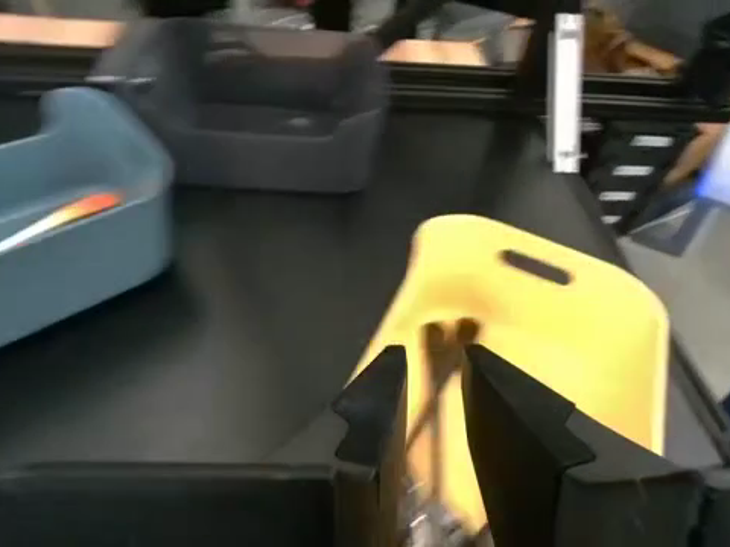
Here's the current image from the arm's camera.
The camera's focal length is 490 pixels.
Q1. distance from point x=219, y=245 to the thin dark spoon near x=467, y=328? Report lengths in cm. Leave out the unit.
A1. 19.1

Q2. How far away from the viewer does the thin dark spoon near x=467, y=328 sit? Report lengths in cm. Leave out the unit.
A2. 33.1

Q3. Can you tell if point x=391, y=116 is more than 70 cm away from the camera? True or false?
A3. False

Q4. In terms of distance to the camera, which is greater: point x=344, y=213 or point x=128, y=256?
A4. point x=344, y=213

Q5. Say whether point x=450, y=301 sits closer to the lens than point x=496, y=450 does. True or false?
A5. False

